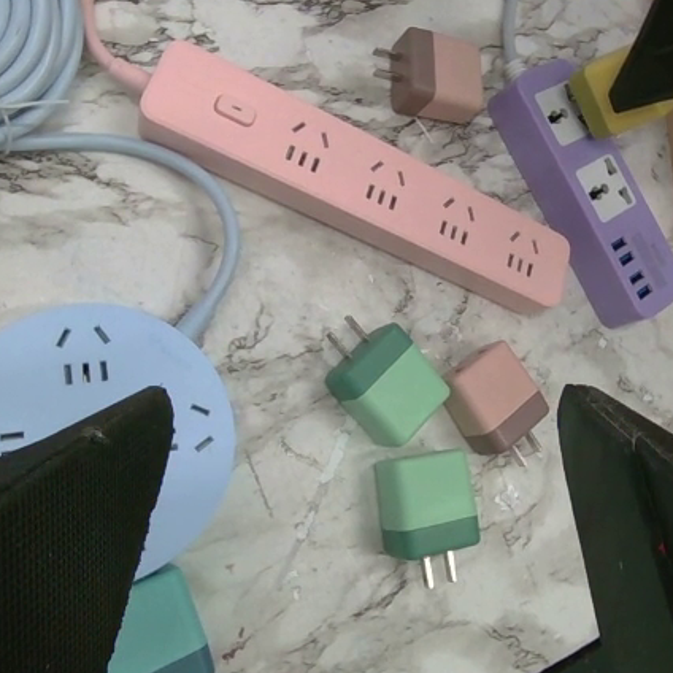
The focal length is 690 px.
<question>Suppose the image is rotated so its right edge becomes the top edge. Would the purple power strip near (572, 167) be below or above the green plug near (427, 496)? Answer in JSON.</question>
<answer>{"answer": "above"}</answer>
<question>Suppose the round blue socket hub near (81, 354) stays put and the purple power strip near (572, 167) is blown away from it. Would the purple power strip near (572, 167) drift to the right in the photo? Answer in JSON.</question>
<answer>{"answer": "yes"}</answer>
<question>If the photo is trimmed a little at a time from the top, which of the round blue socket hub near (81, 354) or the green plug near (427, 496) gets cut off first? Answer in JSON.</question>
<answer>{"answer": "the round blue socket hub"}</answer>
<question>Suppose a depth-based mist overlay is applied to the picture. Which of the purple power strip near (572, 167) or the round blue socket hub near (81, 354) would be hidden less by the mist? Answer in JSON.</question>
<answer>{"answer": "the round blue socket hub"}</answer>
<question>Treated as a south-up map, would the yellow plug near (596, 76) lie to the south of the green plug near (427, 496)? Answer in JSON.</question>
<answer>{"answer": "yes"}</answer>
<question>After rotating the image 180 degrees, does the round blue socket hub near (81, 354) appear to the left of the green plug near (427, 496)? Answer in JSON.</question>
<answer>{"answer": "no"}</answer>
